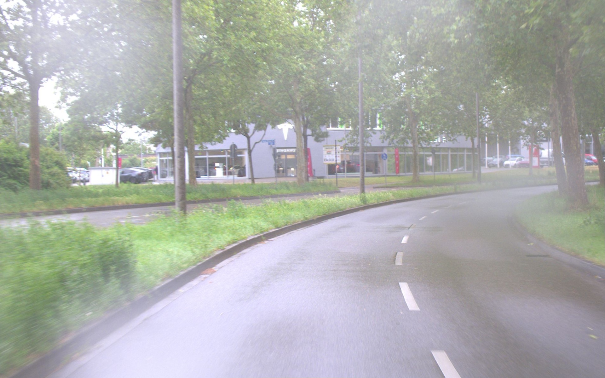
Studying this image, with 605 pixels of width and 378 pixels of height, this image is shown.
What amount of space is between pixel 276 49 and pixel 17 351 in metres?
45.2

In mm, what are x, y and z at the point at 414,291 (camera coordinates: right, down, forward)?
(1535, 1430, 14578)

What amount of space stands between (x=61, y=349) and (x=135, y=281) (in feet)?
10.1

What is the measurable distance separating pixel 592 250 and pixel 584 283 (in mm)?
3645

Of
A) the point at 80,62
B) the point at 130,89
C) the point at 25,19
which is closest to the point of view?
the point at 80,62

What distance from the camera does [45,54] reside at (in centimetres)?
3728

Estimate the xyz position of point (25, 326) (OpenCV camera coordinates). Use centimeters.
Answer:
(-203, 103, 797)

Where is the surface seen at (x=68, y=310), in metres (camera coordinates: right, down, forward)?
(-1.96, 1.05, 9.12)

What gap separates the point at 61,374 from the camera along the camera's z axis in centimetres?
820

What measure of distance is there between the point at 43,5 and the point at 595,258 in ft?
93.5

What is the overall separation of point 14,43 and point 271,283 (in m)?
27.2

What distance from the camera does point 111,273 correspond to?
11204 mm

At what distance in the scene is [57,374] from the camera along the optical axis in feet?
26.7

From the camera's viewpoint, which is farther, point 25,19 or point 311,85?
point 311,85

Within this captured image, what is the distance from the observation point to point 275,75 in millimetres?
60305

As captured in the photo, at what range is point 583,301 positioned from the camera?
1376cm

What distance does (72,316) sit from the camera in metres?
9.17

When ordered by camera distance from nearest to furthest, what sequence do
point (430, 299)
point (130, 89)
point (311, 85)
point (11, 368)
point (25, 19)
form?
point (11, 368)
point (430, 299)
point (25, 19)
point (130, 89)
point (311, 85)

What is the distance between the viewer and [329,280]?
1592cm

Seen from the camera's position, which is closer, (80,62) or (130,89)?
(80,62)

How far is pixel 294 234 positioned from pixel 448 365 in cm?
1861

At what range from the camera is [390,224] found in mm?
33330

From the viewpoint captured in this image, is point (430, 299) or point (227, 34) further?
point (227, 34)
